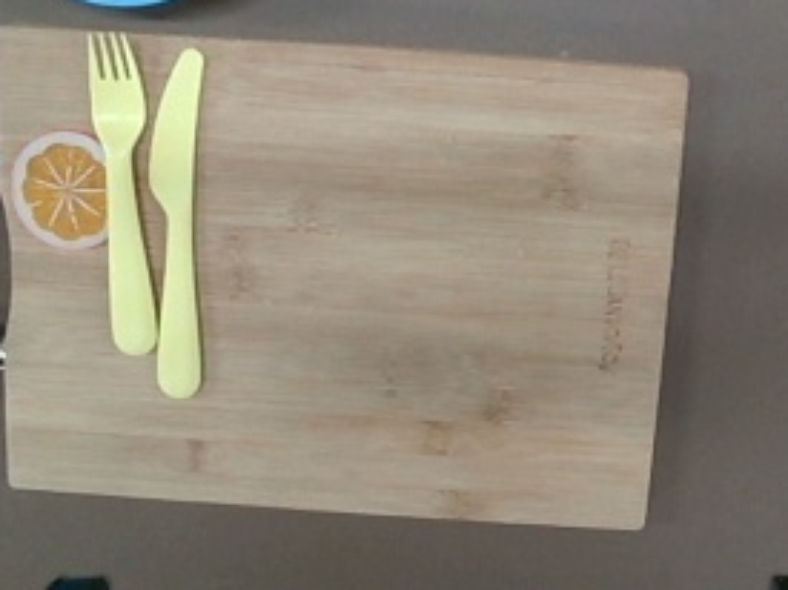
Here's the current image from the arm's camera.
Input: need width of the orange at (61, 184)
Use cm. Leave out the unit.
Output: 4.5
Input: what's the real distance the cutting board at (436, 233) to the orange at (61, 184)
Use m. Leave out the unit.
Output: 0.182
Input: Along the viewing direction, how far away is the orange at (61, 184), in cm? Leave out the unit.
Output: 53.3
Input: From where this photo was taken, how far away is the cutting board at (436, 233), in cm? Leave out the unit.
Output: 54.1
